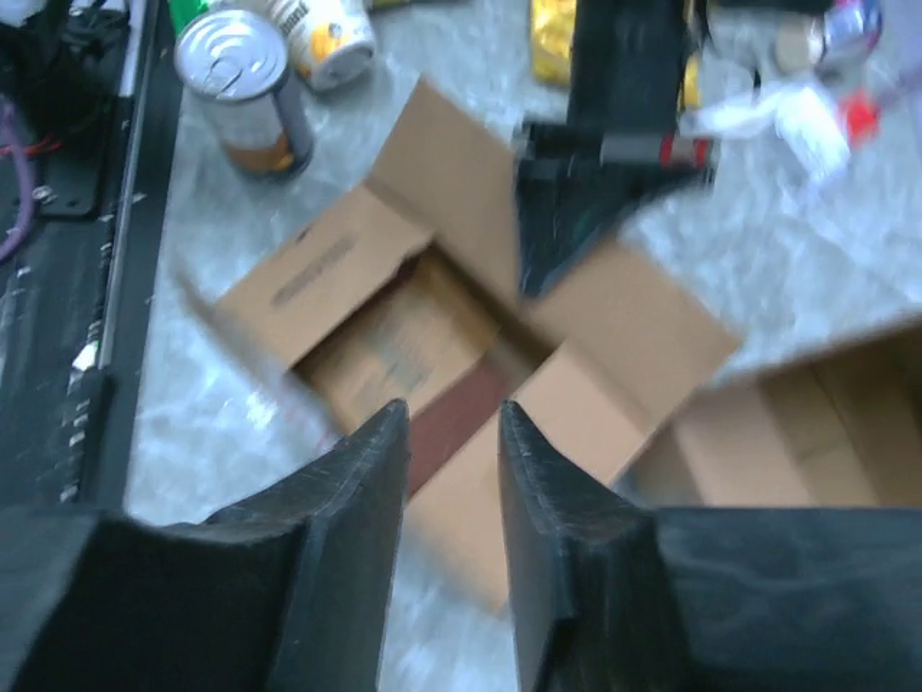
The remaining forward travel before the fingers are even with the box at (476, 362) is 156 millimetres.
